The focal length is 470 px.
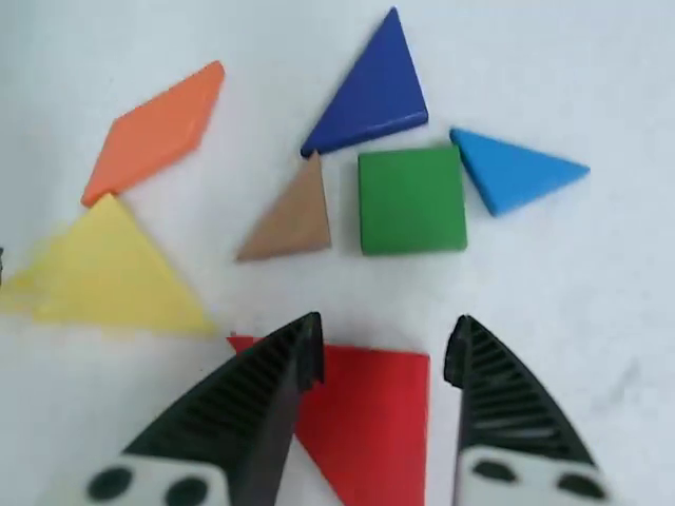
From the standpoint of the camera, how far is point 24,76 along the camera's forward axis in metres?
0.204

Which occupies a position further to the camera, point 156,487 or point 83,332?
point 83,332

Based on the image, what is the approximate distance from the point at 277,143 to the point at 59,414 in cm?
12.9

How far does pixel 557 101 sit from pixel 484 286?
73mm

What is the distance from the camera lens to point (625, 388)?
15.4 cm

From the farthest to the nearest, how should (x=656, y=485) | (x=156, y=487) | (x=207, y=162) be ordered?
(x=207, y=162) > (x=656, y=485) > (x=156, y=487)

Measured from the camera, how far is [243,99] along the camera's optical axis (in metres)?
0.189

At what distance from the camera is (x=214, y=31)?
19.6 cm

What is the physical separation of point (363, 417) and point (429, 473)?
1.13 inches

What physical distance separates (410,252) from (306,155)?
56mm

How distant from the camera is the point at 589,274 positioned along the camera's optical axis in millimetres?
163

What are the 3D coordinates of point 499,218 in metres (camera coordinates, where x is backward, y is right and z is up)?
(-0.171, 0.053, 0.012)

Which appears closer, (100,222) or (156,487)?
(156,487)

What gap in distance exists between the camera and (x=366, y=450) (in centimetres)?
16.0

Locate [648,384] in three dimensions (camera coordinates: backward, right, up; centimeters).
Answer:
(-15.4, 9.6, -4.2)

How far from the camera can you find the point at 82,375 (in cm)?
17.6

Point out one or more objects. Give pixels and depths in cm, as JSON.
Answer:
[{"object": "brown triangle", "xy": [290, 216], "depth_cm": 17.5}, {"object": "red triangle", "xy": [369, 416], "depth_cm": 16.2}, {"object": "dark blue triangle", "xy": [373, 89], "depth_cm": 18.2}]

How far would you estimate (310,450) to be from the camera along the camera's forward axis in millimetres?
163
